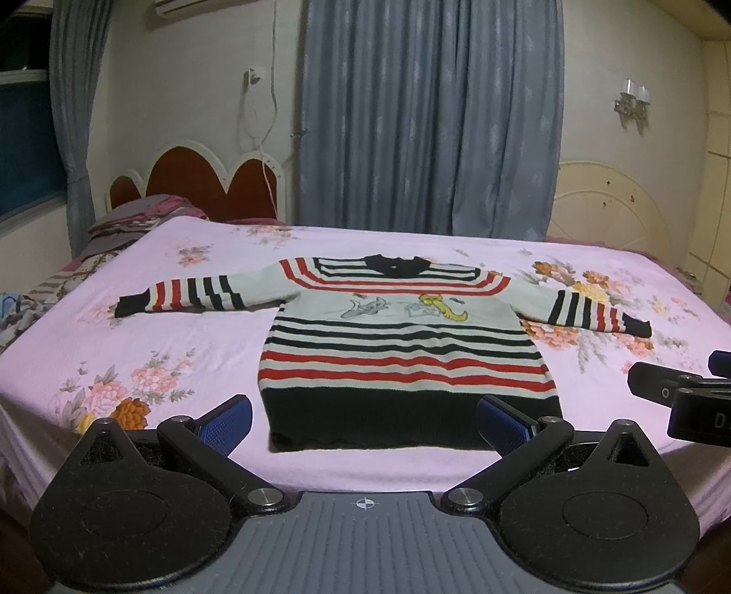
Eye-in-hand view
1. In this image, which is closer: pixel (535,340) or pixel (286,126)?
Pixel (535,340)
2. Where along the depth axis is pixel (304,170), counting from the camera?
About 6.3 feet
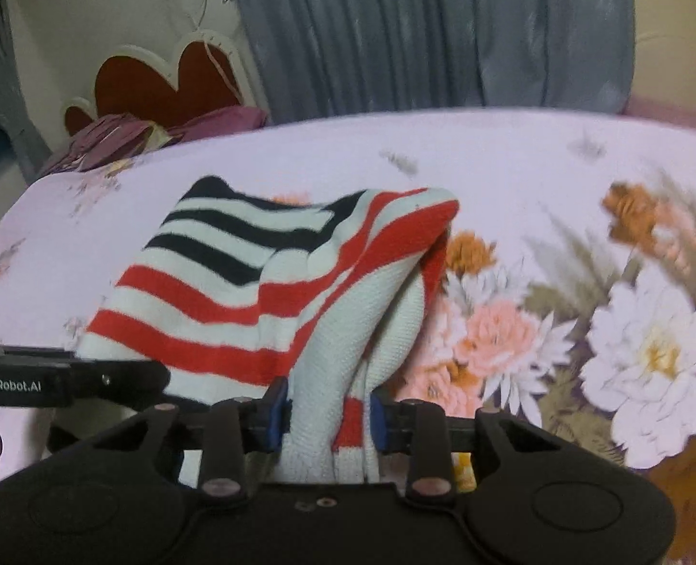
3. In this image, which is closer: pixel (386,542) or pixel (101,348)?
Pixel (386,542)
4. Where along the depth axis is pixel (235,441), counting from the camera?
About 0.2 feet
